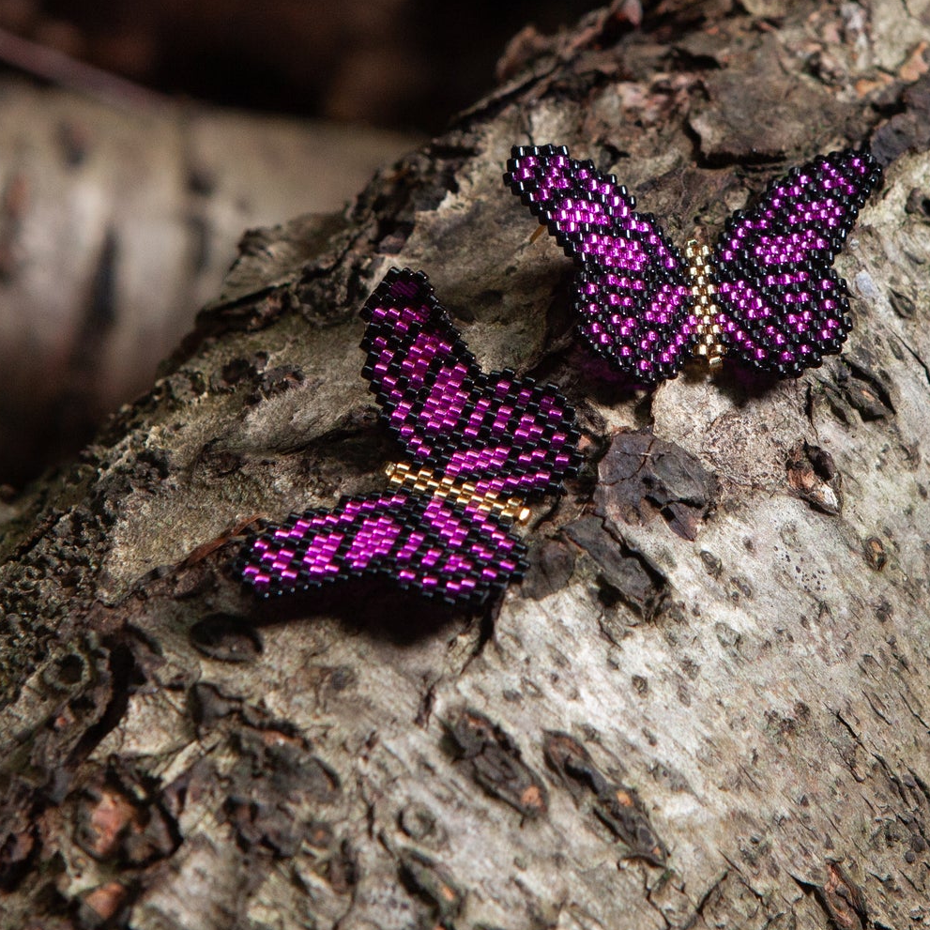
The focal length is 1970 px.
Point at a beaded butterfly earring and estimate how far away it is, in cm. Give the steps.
Location: (703, 285)
Opposite edges: (508, 185), (844, 285)
Span in pixels = √((844 − 508)² + (285 − 185)²) = 351 px
Actual span ≈ 3.8 cm
Distance from the camera = focal length × actual span / span in pixels = 1970 × 3.8 / 351 = 21.3 cm
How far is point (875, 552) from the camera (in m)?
0.21
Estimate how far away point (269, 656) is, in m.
0.20
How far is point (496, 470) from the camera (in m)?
0.20
